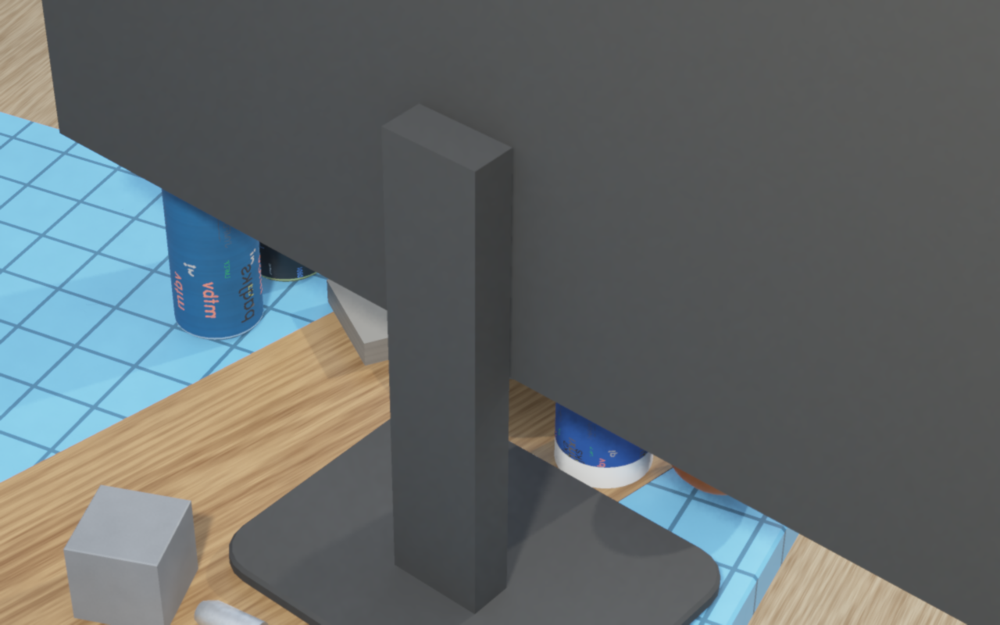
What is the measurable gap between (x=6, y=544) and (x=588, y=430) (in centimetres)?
31.5

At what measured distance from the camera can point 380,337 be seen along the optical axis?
1.297 metres

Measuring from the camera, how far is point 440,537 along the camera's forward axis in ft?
3.666

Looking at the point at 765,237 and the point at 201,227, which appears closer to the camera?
the point at 765,237

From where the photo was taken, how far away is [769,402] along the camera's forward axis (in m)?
0.950

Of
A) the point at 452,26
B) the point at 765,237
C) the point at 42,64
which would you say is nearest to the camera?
the point at 765,237

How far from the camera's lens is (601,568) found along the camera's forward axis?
3.794 ft

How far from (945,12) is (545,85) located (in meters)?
0.209

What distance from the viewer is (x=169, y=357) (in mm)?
1309

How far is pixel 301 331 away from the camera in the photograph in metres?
1.328

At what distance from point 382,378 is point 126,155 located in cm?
20.6

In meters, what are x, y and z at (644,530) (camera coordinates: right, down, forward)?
(0.077, 0.115, 1.179)

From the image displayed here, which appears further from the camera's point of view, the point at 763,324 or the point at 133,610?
the point at 133,610

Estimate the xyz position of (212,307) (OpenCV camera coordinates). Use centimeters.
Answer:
(-16.8, -0.3, 130.1)

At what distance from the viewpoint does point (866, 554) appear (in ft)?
3.133

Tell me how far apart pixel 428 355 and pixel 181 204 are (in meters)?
0.268

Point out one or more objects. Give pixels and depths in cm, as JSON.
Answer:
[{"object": "block", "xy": [131, 558], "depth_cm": 110.4}]

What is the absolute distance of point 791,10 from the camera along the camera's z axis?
83.9 centimetres
